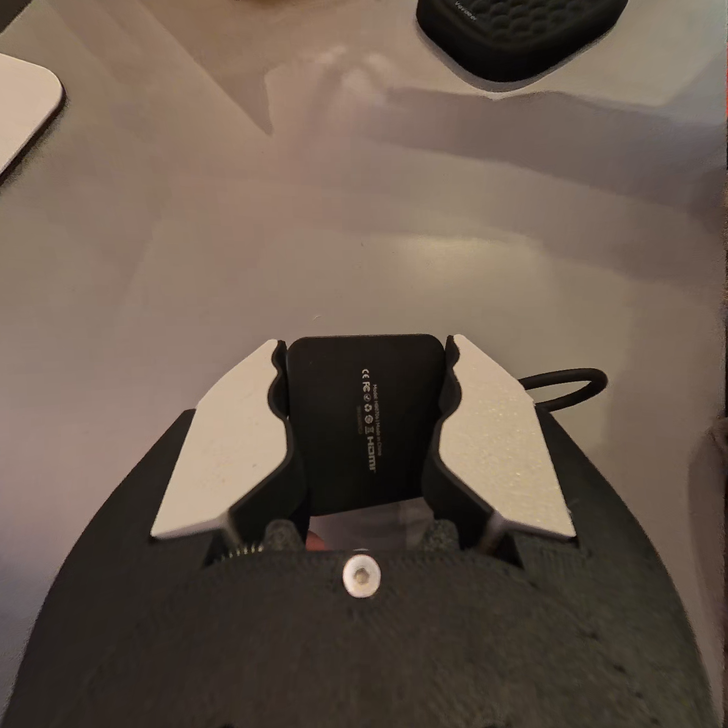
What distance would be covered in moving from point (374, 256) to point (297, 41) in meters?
0.209

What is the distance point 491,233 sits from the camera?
21.6 cm

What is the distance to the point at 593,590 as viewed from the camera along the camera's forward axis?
0.051 metres

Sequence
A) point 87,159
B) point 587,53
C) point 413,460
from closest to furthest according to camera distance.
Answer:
point 413,460 < point 87,159 < point 587,53

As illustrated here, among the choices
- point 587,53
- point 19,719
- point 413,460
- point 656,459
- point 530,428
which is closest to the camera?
point 19,719

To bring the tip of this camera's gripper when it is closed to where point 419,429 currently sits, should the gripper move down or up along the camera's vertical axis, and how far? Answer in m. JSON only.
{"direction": "down", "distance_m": 0.036}

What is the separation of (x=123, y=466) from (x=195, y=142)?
22.5 centimetres

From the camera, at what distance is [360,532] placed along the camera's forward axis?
16.5 cm

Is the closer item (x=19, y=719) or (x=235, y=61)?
(x=19, y=719)

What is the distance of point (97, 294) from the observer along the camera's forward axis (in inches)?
7.52

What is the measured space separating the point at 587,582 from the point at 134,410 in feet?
0.689

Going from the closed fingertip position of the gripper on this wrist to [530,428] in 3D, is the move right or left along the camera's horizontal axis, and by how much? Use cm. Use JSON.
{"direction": "right", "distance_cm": 4.4}

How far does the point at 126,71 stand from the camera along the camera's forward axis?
23.6 centimetres

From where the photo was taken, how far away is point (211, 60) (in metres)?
0.243

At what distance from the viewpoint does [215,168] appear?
219 mm

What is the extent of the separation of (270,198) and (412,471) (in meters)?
0.204

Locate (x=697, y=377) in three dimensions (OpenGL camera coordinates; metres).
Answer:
(0.214, -0.009, -0.196)

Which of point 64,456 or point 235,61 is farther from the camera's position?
point 235,61

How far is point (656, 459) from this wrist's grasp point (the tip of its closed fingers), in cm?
19.1

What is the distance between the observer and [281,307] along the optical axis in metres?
0.195

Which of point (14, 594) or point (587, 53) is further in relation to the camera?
point (587, 53)

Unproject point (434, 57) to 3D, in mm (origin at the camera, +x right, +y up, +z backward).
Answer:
(59, 258, -257)

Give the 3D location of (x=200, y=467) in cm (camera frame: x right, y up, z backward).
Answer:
(-3.8, -2.4, -7.1)

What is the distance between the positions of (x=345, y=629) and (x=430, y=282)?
19.2cm

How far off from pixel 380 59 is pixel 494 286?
21.8 centimetres

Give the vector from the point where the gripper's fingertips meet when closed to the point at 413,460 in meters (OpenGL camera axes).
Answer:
(0.019, -0.048, 0.025)

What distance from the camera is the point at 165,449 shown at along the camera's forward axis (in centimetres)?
7.5
